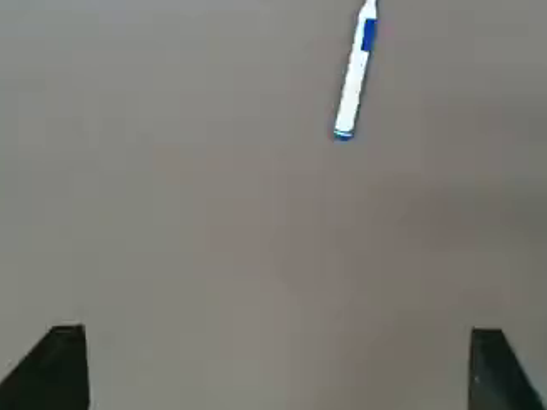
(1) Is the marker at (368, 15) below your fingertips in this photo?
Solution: No.
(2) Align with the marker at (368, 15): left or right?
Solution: Right.
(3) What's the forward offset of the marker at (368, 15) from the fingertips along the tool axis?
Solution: Around 16.4 inches.
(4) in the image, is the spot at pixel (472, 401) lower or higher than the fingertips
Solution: Lower.
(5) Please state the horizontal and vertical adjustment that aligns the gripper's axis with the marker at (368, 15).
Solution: Right: 1.8 inches, up: 3.7 inches.
